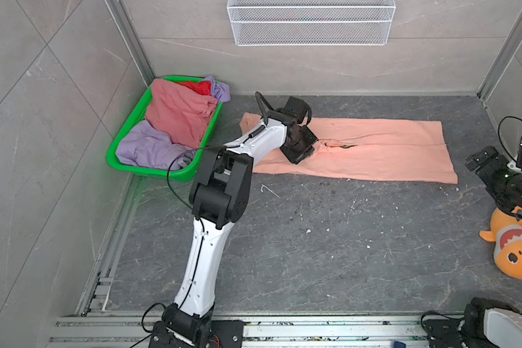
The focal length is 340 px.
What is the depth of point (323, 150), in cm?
105.3
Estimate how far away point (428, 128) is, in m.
1.129
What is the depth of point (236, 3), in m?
0.936
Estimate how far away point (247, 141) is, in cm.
65.9
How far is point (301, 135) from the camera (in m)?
0.922
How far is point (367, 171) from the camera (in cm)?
101.9
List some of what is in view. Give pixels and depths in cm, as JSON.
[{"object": "dusty rose t-shirt", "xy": [185, 112], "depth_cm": 106.0}, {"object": "lavender purple t-shirt", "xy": [147, 146], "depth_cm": 100.3}, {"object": "red t-shirt", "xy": [202, 87], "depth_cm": 108.2}]
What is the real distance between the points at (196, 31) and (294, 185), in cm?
56.7
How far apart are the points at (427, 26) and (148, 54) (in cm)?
91.4
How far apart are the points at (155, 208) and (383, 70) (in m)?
0.845
